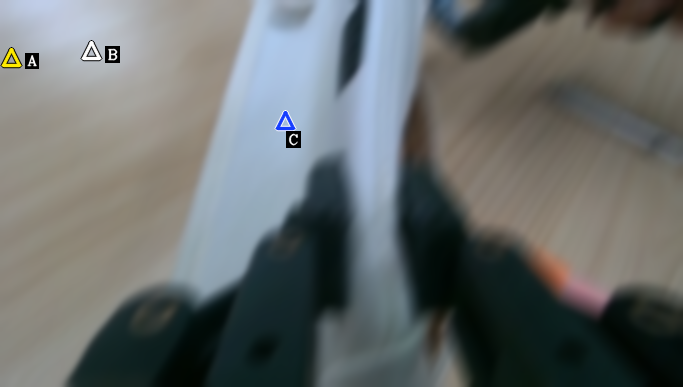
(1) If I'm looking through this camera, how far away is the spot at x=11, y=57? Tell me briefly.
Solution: Depth: 20 centimetres.
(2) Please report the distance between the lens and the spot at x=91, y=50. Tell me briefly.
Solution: About 22 centimetres.
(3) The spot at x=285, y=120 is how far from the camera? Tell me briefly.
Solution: Estimated at 20 centimetres.
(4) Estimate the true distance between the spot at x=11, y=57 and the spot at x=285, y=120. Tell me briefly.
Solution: Around 16 centimetres, point to point.
